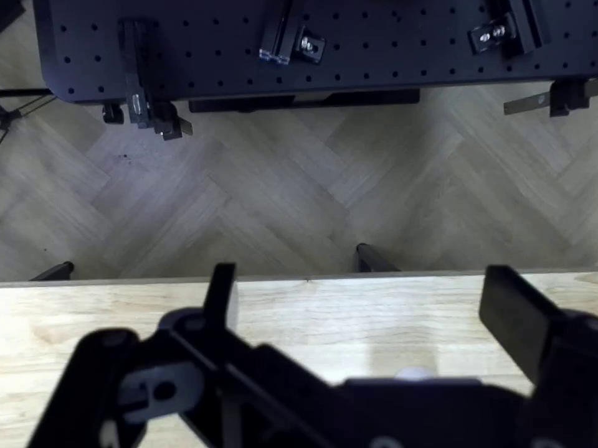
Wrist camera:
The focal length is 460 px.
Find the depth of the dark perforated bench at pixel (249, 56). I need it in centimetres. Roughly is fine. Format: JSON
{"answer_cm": 53}
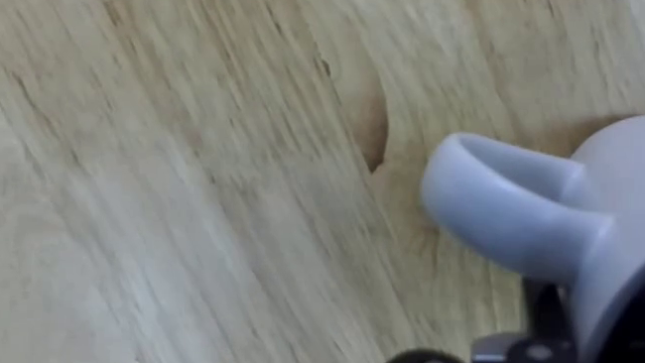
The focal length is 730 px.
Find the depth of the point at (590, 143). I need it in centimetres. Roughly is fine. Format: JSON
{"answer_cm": 23}
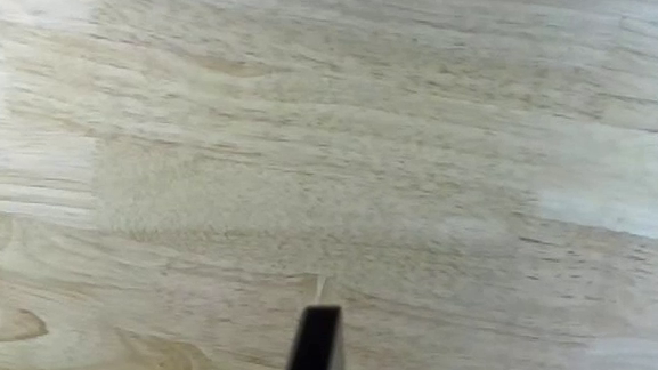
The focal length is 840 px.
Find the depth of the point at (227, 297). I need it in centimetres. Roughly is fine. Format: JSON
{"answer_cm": 45}
